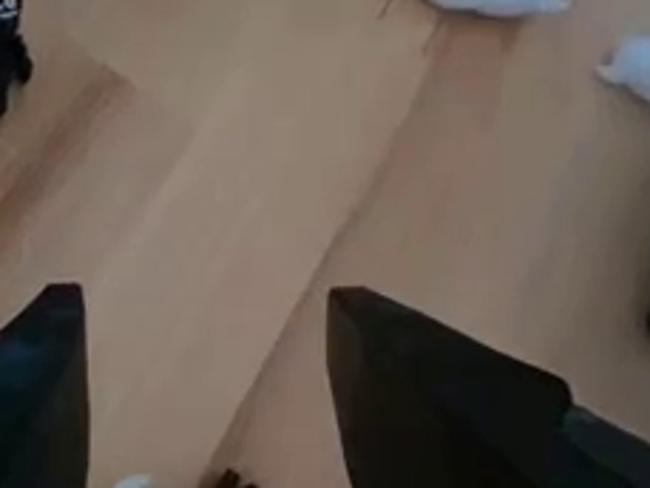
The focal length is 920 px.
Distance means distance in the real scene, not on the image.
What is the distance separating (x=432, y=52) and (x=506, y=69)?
0.03 m

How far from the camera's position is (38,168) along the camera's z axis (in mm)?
230

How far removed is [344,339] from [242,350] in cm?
13.9

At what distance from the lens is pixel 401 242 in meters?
0.27

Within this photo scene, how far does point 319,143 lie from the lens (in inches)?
10.48

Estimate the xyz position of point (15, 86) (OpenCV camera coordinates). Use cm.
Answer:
(-8.2, -4.2, 23.3)

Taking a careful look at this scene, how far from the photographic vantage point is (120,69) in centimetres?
24.8

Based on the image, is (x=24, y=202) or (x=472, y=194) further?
(x=472, y=194)

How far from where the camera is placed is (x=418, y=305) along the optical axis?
0.866ft

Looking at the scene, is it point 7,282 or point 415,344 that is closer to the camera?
point 415,344

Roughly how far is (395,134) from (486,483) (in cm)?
20.8

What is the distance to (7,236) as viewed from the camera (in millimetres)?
222

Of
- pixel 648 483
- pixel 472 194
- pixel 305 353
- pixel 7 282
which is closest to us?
pixel 648 483

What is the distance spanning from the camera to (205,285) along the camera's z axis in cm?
24.0

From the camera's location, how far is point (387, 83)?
282mm

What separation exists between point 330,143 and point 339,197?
1.6 centimetres

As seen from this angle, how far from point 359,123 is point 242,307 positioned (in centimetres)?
6.8

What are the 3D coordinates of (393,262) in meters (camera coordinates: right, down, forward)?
(0.018, 0.005, 0.265)

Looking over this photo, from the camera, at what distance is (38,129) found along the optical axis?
0.764 ft

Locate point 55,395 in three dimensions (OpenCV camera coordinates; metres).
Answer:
(-0.023, 0.013, 0.077)

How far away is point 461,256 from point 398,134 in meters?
0.04

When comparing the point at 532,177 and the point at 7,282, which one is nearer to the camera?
the point at 7,282

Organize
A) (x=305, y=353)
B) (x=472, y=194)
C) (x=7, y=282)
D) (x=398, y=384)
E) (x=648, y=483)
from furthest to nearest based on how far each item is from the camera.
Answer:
(x=472, y=194)
(x=305, y=353)
(x=7, y=282)
(x=398, y=384)
(x=648, y=483)
